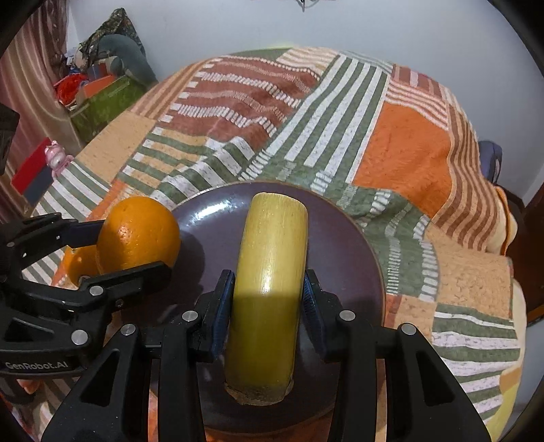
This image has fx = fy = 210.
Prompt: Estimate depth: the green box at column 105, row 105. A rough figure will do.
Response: Around 0.83m.

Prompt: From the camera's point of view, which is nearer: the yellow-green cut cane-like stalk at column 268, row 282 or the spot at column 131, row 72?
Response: The yellow-green cut cane-like stalk at column 268, row 282.

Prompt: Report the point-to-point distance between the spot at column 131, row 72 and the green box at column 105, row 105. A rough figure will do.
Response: Around 0.28m.

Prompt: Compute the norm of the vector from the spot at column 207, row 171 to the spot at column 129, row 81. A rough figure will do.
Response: Around 1.41m.

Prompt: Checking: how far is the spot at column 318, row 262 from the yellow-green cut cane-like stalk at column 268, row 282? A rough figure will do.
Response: Around 0.06m.

